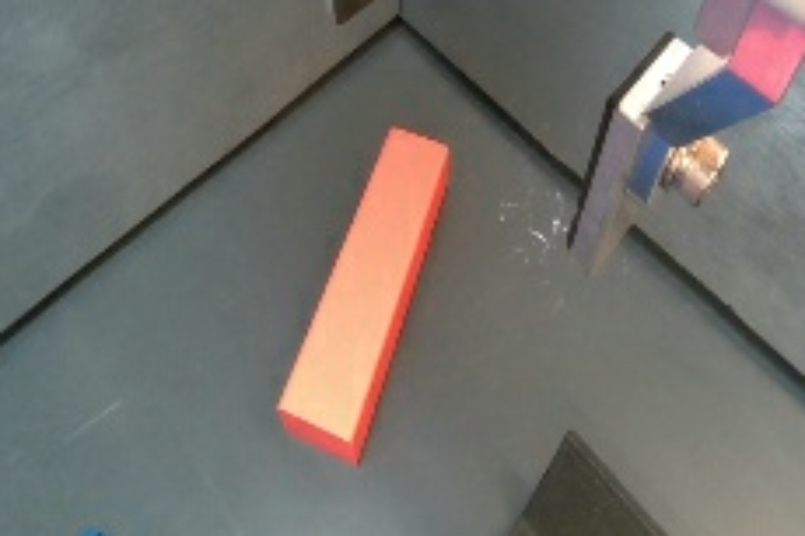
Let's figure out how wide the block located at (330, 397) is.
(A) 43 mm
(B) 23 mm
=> A
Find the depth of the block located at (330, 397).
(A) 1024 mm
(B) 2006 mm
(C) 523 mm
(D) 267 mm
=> D
